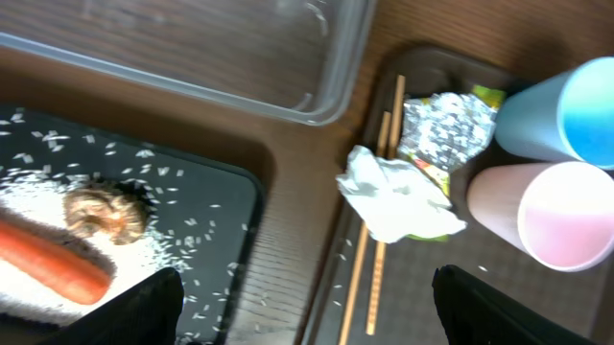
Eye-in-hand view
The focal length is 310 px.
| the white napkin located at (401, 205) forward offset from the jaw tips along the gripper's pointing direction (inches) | 5.8 |
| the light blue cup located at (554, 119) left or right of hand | right |
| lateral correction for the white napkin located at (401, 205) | right |
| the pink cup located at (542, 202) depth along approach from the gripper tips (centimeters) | 14.2 |
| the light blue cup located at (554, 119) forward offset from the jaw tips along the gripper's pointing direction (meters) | 0.137 |
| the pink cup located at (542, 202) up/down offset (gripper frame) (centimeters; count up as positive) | -5.9 |
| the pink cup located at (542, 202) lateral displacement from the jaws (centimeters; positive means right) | 18.8 |
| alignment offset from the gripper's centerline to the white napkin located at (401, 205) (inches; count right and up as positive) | [3.0, -2.5] |
